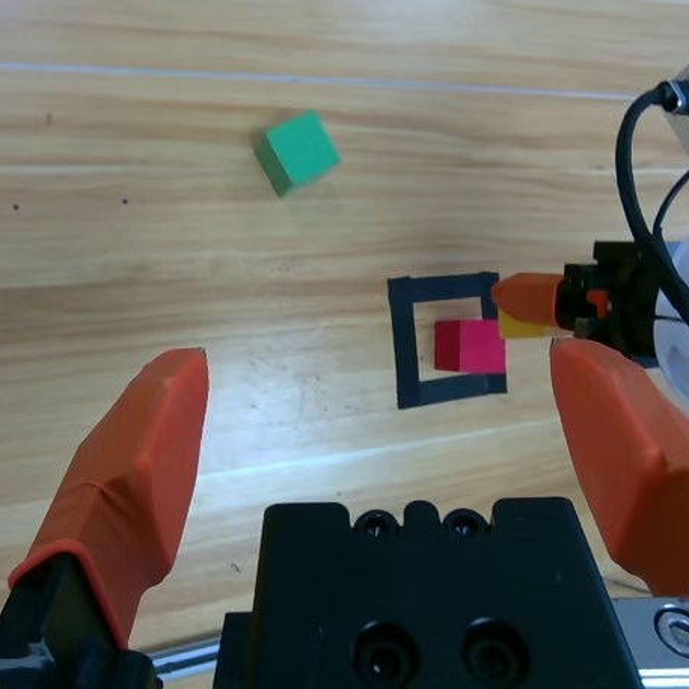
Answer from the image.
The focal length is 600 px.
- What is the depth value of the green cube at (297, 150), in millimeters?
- 400 millimeters
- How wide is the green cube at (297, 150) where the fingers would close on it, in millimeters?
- 53 millimeters
